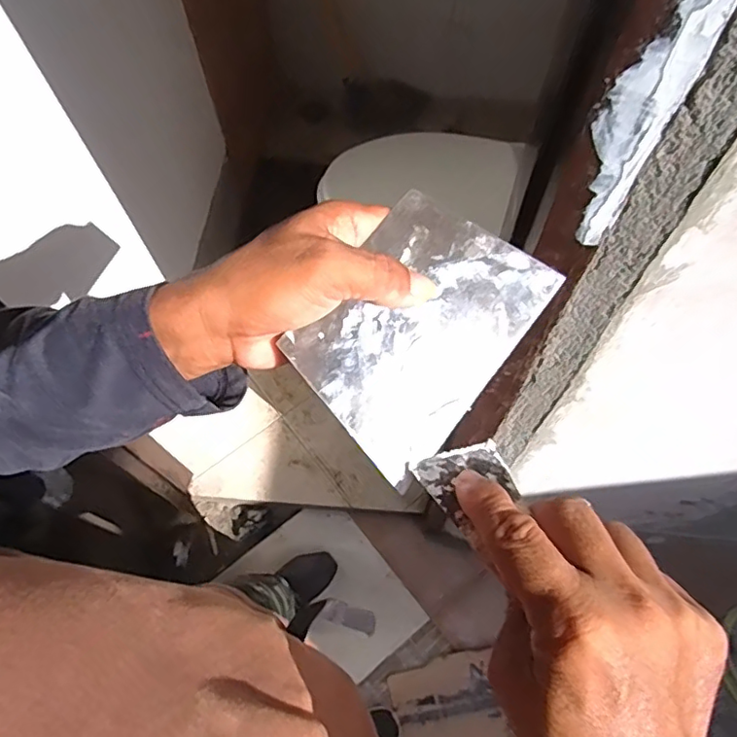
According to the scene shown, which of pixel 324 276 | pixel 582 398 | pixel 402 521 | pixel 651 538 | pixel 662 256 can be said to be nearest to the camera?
pixel 324 276

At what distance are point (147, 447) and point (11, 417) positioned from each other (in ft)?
3.601

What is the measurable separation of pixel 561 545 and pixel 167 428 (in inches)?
63.30

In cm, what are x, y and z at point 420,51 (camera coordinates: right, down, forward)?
(18.9, -115.5, 210.7)

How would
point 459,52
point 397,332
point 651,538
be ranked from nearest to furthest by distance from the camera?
point 397,332 → point 651,538 → point 459,52

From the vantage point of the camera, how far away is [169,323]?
0.282 m

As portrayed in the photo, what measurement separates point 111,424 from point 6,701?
0.171m

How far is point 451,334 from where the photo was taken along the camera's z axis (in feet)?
1.011

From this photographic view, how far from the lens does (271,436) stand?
168.3 centimetres

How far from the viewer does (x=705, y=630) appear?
22.2cm

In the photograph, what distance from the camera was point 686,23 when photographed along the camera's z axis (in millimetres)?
245

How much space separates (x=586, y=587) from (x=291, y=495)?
145.9cm

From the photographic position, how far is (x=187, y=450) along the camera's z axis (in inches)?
66.51

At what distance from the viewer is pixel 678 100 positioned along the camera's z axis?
0.913 ft

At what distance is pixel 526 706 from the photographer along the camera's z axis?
222 mm

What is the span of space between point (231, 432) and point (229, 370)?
139.1 cm

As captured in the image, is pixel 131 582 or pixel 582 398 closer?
pixel 131 582

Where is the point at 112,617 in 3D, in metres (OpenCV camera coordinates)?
(-0.122, 0.118, 0.275)

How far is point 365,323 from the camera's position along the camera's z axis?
11.76 inches

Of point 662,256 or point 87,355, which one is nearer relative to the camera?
point 87,355

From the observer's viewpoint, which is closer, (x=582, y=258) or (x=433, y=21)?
(x=582, y=258)

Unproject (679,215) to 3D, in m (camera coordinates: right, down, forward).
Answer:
(0.181, -0.089, 0.338)

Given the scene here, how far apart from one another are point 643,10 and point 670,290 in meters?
0.211
